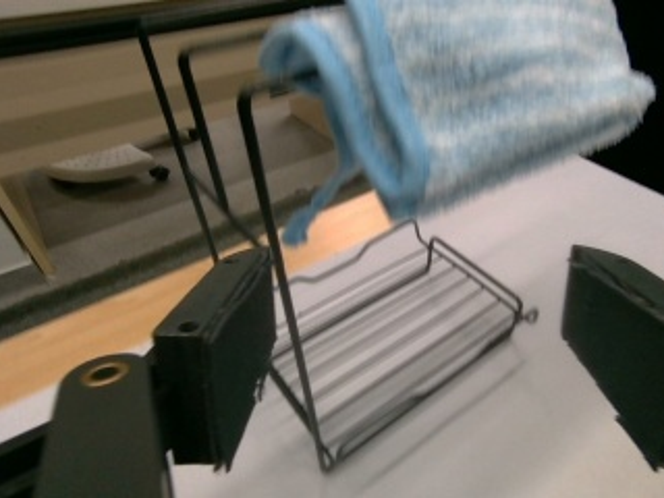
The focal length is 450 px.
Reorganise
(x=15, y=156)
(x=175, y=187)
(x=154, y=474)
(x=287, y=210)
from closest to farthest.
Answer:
(x=154, y=474) → (x=15, y=156) → (x=287, y=210) → (x=175, y=187)

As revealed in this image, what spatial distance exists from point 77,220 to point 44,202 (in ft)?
0.672

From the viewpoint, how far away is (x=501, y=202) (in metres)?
0.542

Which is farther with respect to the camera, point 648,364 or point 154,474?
point 648,364

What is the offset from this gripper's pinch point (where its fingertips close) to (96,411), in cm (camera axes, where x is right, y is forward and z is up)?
(-5.0, -5.1, -1.4)

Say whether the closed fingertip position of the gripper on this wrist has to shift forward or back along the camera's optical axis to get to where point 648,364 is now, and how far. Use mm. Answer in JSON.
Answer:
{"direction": "back", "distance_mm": 41}

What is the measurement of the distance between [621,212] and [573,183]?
0.074m

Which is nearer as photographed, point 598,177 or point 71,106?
point 598,177

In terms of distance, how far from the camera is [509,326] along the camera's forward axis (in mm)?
387

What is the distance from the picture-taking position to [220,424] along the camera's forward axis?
0.073 m

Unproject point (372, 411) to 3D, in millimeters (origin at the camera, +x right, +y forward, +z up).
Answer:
(31, 340, -124)

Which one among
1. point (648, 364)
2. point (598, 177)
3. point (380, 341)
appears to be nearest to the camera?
point (648, 364)

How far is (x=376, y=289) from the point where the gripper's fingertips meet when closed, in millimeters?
329

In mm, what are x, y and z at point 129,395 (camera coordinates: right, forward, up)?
(-27, 63, -20)

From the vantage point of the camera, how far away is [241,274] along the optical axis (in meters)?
0.088

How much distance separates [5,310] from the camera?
4.278ft

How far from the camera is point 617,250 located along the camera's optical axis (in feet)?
1.525

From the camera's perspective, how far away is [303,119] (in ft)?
6.981

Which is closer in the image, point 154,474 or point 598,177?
point 154,474

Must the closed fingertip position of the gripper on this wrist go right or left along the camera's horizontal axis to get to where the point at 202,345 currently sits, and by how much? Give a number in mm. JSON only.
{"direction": "left", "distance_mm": 39}

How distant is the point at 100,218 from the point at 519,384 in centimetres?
159.1

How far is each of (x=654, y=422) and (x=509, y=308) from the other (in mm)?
360

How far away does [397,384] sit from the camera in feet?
1.172

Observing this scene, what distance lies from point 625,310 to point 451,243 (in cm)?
41.9

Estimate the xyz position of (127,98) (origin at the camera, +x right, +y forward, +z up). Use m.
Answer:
(-0.557, 1.287, 0.414)

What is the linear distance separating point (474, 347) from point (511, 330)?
39 millimetres

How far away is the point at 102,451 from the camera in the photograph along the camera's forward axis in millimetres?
55
